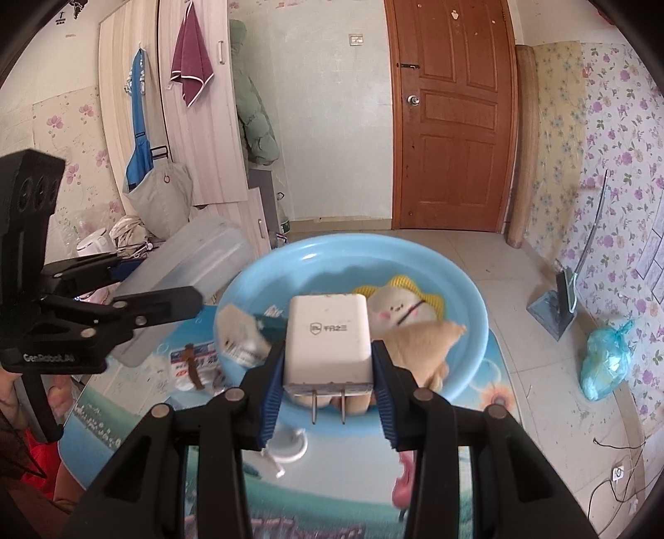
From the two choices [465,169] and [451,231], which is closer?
[465,169]

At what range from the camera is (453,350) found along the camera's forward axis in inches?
6.68

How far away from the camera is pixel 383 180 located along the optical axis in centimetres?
150.3

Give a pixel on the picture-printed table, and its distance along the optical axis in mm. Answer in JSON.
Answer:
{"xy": [137, 398], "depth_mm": 229}

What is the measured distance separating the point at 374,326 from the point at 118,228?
3.785ft

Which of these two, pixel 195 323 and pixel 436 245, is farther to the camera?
pixel 436 245

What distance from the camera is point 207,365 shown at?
0.812ft

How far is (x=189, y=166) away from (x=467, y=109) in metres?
1.544

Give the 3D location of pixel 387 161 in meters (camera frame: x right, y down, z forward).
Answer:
(0.362, -0.731, 1.417)

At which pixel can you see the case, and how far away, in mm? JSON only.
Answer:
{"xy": [187, 270], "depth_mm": 132}

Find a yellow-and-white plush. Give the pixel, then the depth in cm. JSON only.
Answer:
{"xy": [405, 305], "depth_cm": 23.2}

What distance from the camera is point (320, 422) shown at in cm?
13.3

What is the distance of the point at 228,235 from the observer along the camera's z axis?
141 mm

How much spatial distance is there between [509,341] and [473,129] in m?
1.258

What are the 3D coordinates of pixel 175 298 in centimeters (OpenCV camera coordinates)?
(-7.8, 1.0, 11.2)

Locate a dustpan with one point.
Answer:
(558,307)

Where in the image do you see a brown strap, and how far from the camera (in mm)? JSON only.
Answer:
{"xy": [194, 372], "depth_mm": 237}

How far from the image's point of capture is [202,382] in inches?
9.64

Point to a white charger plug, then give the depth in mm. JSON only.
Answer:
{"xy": [328, 338], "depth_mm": 107}

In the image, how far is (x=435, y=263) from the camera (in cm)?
26.5

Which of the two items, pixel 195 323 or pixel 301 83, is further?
pixel 301 83

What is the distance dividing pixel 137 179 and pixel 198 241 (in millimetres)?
931

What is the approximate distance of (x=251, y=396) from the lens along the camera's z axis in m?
0.076
